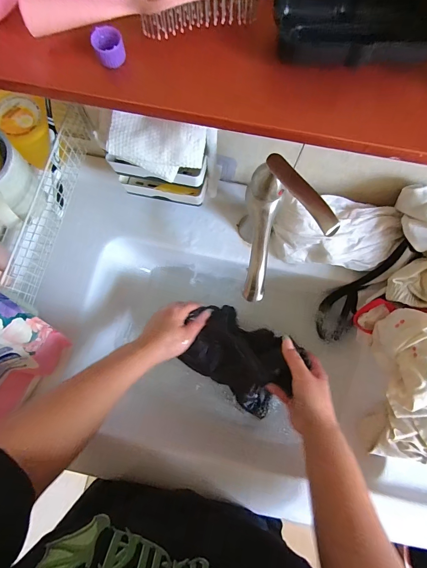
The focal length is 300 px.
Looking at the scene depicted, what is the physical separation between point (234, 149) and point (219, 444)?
18.26 inches

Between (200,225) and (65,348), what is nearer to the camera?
(65,348)

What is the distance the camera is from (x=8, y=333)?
1.074 ft

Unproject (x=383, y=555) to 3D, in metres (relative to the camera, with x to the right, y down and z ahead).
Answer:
(0.162, 0.260, 0.282)

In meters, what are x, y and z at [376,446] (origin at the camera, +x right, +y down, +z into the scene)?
(0.233, 0.232, 0.422)

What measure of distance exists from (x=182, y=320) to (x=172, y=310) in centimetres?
2.1

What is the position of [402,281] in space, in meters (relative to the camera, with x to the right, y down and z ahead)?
(0.265, -0.003, 0.416)

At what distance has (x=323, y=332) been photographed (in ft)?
1.722

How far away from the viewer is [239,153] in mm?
422

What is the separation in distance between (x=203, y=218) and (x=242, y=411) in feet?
1.106

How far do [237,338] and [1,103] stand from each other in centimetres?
43.7

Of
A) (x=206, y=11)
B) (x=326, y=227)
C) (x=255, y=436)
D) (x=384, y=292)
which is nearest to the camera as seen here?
(x=206, y=11)

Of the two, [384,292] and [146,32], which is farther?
[384,292]

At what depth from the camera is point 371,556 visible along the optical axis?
28.3cm

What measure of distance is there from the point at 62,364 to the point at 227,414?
0.279m

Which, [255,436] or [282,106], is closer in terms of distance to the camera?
[282,106]

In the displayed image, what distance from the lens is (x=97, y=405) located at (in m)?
0.339

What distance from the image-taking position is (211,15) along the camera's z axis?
201 millimetres

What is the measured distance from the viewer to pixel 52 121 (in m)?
0.366

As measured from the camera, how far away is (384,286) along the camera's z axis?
44.0cm

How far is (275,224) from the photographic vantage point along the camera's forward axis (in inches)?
18.63

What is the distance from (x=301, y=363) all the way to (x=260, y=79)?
0.330 meters

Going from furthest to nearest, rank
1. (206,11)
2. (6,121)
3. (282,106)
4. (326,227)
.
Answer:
(6,121), (326,227), (282,106), (206,11)
